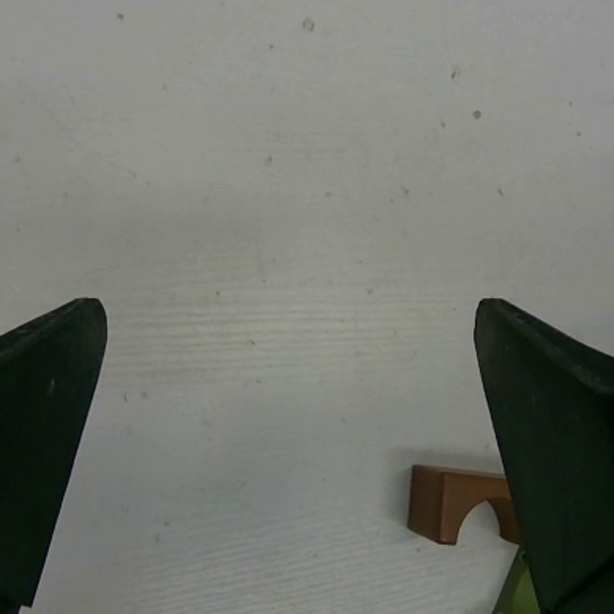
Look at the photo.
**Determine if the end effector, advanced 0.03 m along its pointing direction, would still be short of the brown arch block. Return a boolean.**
False

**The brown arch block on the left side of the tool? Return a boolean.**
False

